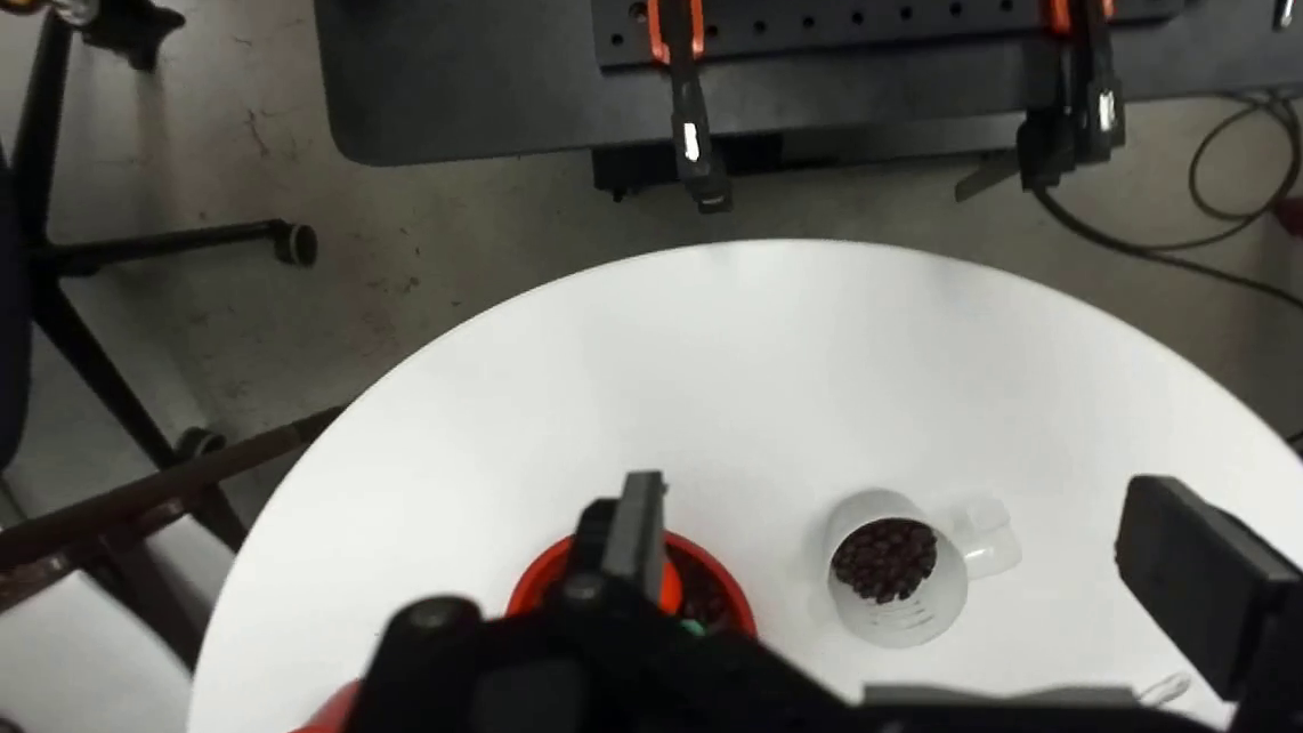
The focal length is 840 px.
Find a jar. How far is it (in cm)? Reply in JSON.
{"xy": [900, 619], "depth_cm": 58.4}
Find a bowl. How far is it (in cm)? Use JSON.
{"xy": [736, 590], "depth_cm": 54.5}
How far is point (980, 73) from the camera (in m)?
0.44
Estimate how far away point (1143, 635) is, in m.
0.58
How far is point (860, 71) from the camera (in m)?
0.45
